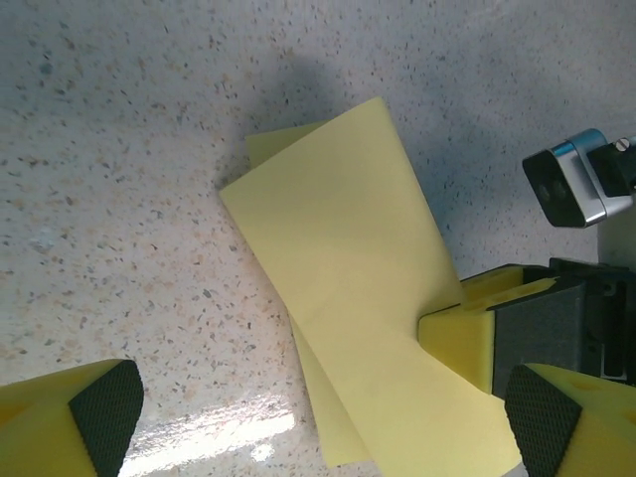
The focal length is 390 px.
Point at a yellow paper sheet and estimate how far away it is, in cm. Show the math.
Position in the image: (334, 219)
Endpoints: (315, 355), (455, 275)
Size in pixels = sqrt((455 - 315)^2 + (355 - 275)^2) = 161 px
Actual size ≈ 8.2 cm
Depth = focal length * actual size / size in pixels = 390 * 8.2 / 161 = 19.9 cm
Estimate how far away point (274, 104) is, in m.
0.215
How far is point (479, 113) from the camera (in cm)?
32.0
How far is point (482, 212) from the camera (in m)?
0.321
